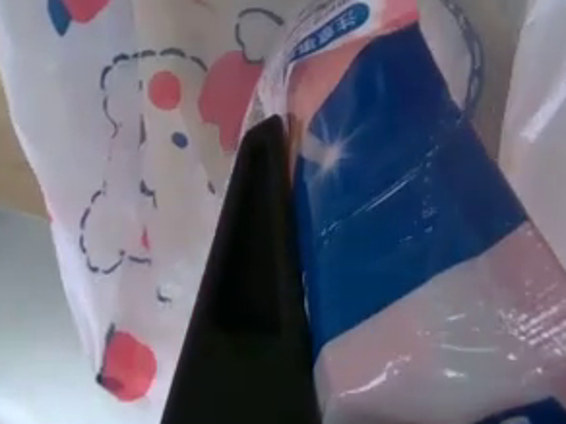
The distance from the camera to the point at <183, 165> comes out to 25 centimetres.
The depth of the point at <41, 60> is 18 centimetres.
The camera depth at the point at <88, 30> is 18 centimetres.
